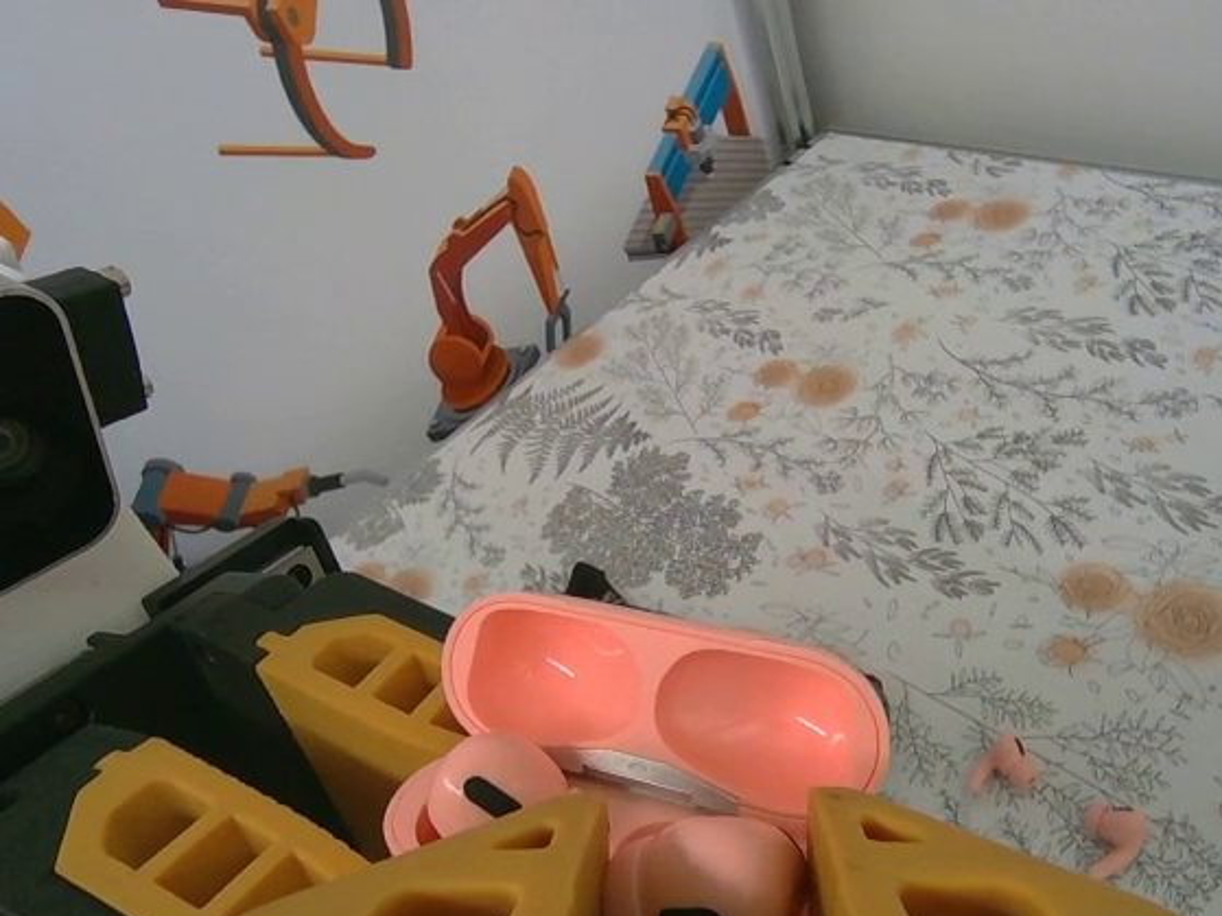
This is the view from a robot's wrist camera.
In terms of the image's left and right, which way does the pink charging case at (750, 720) go to reach the earbud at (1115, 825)?

right

The earbud stays put while the pink charging case at (750, 720) is moved to it. Is that move closer to the camera or farther from the camera?

farther

is a 2 inches opening between the fingers too small for the pink charging case at (750, 720)?

no

